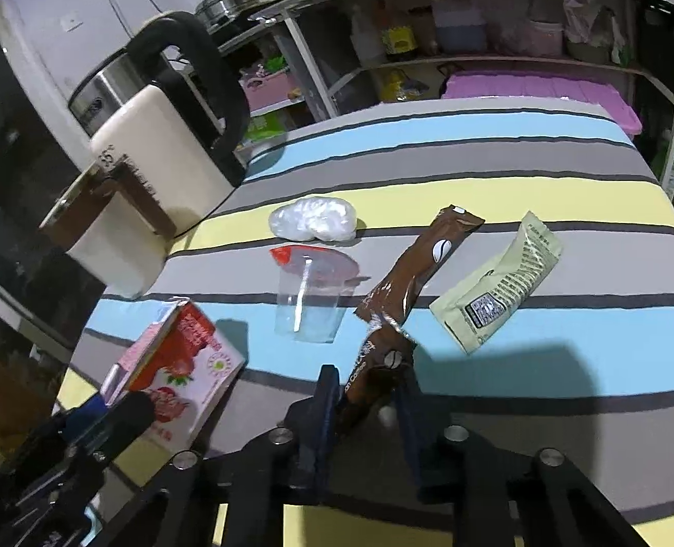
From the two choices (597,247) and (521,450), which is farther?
(597,247)

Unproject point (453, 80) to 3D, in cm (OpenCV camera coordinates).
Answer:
(34.4, -61.5, 80.5)

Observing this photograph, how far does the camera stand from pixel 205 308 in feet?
0.737

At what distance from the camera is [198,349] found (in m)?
0.152

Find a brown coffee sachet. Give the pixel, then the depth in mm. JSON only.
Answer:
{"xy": [371, 378], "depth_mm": 121}

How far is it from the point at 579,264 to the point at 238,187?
329mm

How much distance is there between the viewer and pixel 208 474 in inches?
2.62

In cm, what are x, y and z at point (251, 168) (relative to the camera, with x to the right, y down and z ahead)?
(-10.3, -12.6, 35.5)

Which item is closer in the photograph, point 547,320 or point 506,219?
point 547,320

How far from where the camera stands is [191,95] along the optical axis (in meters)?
0.268

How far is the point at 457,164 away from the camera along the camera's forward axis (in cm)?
21.5

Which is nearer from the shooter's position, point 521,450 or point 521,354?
point 521,450

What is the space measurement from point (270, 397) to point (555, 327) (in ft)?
0.484

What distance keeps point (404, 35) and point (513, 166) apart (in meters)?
0.946

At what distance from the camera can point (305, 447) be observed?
0.075 metres

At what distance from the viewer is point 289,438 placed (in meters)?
0.075

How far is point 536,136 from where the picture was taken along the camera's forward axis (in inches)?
8.06

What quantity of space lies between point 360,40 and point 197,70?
89.7 centimetres
